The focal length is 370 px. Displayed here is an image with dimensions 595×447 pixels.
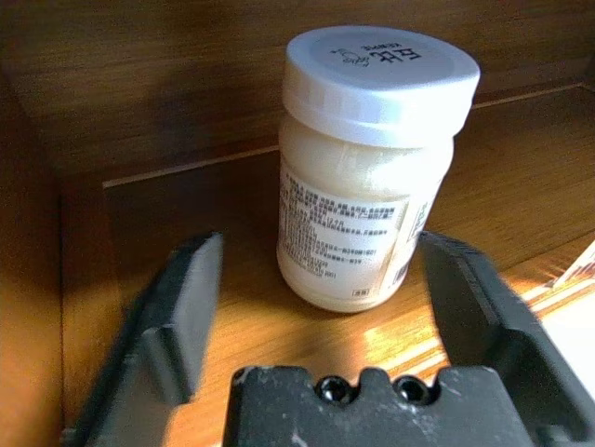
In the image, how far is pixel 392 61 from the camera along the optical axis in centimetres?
10.7

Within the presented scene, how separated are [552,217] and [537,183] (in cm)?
3.3

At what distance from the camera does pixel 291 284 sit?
156mm

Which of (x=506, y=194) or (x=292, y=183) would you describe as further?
(x=506, y=194)

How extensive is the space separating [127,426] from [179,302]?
0.077 ft

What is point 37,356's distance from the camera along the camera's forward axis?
115 mm

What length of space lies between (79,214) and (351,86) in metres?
0.166

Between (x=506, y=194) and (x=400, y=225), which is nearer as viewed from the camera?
(x=400, y=225)

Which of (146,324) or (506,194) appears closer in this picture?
(146,324)

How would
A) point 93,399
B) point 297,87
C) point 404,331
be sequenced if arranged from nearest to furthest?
point 93,399 < point 297,87 < point 404,331

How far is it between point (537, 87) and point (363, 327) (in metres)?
0.313

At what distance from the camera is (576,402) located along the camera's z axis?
6.0 centimetres

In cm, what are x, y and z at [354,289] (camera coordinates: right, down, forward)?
(2.2, 2.5, 14.0)

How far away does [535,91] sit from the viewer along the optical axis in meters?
0.326

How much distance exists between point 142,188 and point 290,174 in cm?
12.4

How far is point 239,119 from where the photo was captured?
22.9cm

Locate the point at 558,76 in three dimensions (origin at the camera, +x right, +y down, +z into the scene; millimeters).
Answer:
(243, -137, 334)

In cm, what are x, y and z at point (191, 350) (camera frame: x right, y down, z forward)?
(-2.3, 2.7, 7.9)

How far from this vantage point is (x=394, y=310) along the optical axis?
15.3 cm

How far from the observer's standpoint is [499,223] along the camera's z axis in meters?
0.200

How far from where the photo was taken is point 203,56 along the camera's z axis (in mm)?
197

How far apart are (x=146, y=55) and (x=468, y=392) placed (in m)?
0.199

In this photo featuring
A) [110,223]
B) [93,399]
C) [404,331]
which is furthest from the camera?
[110,223]
